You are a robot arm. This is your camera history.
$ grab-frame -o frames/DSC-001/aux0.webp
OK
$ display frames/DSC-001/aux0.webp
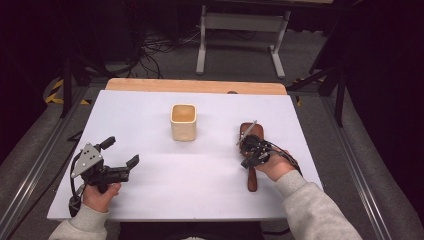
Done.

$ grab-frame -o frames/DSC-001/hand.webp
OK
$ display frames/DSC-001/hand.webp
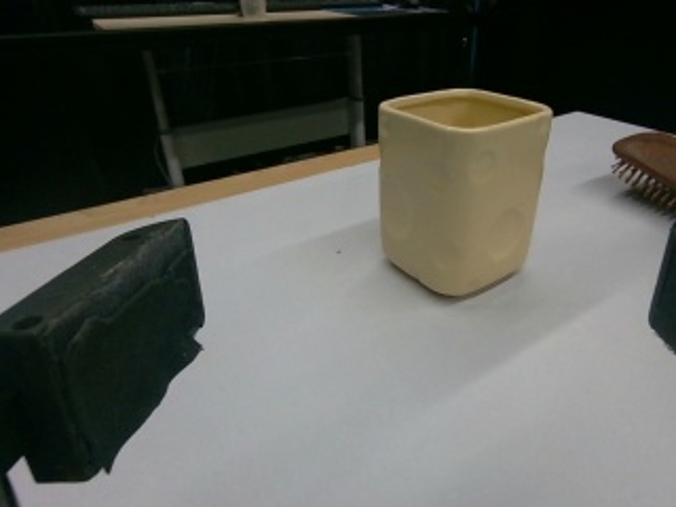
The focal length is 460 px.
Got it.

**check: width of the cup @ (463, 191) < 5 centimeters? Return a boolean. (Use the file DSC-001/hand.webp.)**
False

